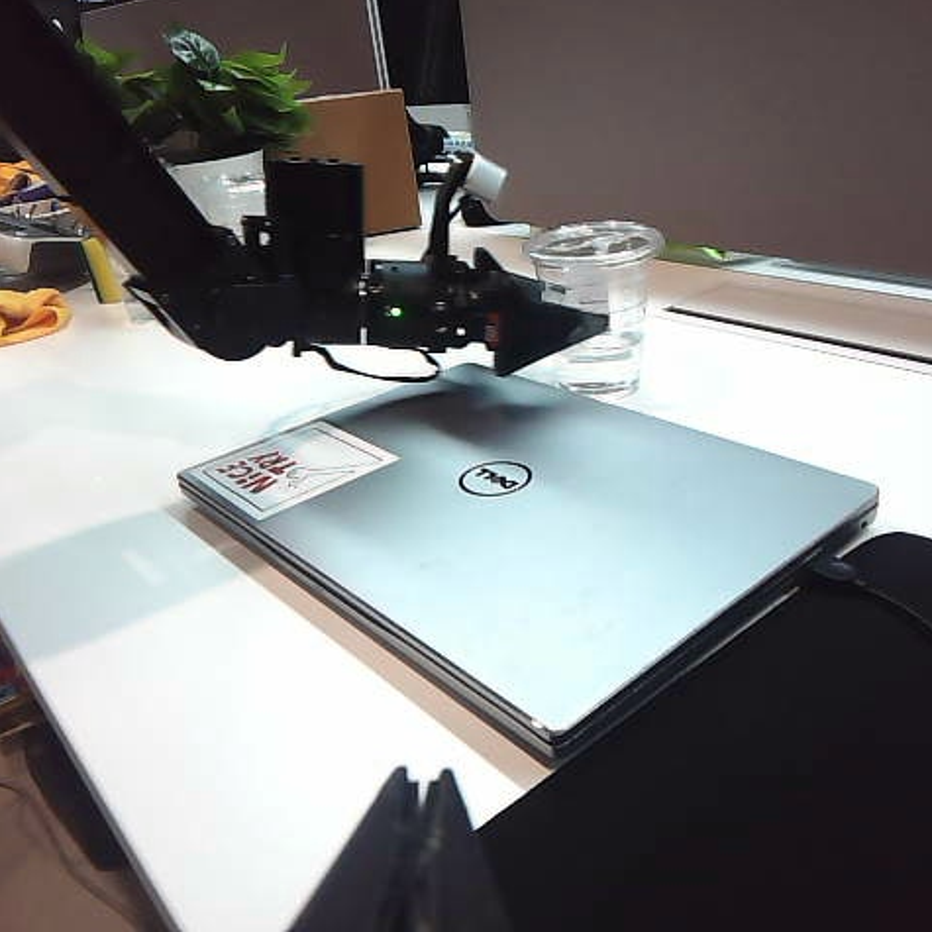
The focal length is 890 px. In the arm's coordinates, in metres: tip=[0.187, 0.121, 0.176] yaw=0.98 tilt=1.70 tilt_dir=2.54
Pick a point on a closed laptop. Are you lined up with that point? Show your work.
Closed laptop: at (540, 560)
Spot straight below the gripper: below the image
Offset right in the image ≈ 0.009 m
Offset up in the image ≈ 0.282 m
Image right, in the arm's axes = (cos(yaw), sin(yaw)) = (cos(0.98), sin(0.98)) = (0.557, 0.830)
Image up, in the arm's axes = (-sin(yaw), cos(yaw)) = (-0.830, 0.557)
Move = offset right × image right + offset up × image up = 0.009 × (0.557, 0.830) + 0.282 × (-0.830, 0.557) = (-0.229, 0.165) m
New position = tip + move = (0.187, 0.121) + (-0.229, 0.165) = (-0.042, 0.286) m
Distance to move = √((-0.229)² + 0.165²) = 0.282 m
Lined up (within 0.02 m)? 0.282 ≥ 0.02, so no
